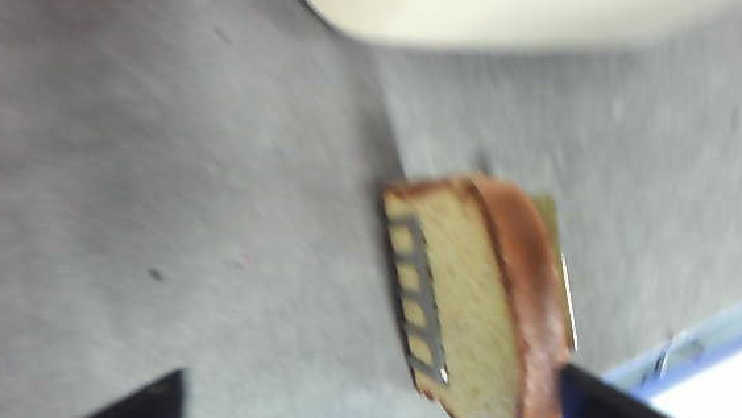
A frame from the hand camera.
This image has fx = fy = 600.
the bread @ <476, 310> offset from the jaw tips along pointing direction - 4in
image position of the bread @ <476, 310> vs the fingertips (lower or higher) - Higher
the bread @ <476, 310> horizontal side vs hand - Right
